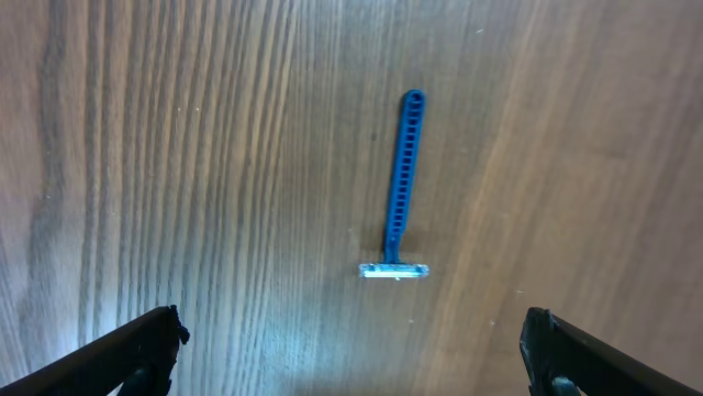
- the surface at (205,321) depth: 234 mm
- the surface at (96,239) depth estimate: 205 mm
- real distance the surface at (650,327) to the surface at (349,142): 300 mm
- distance from camera to the surface at (455,277): 250 mm
- farther of the surface at (349,142) and the surface at (331,375): the surface at (331,375)
- camera distance difference the surface at (650,327) vs the surface at (565,227): 46 mm
- 3D dist the surface at (331,375) to the surface at (96,239): 181 mm
